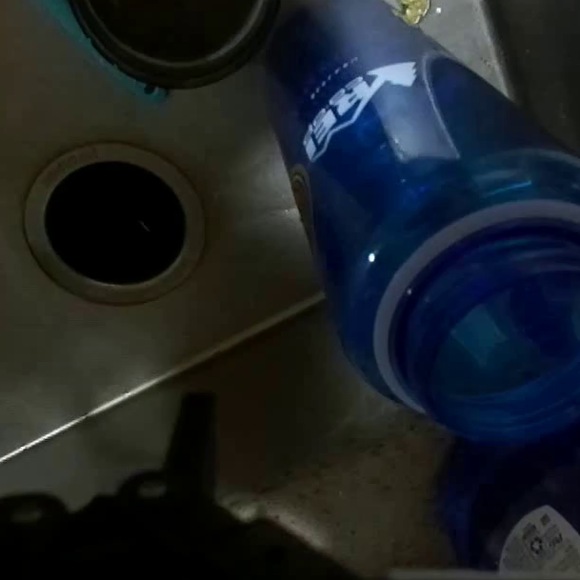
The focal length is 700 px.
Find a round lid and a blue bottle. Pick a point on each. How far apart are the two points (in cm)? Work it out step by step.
Round lid: pixel (178, 40), depth ≈ 38.2 cm
Blue bottle: pixel (491, 269), depth ≈ 17.9 cm
Difference in the image plane ≈ 18.1 cm
Depth difference = 38.2 - 17.9 = 20.3 cm
Straight-line distance = √(difference in the image plane² + depth difference²) = √(18.1² + 20.3²) = 27.2 cm
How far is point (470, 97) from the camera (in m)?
0.23
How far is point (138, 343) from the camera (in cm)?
50.6
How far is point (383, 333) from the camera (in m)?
0.19
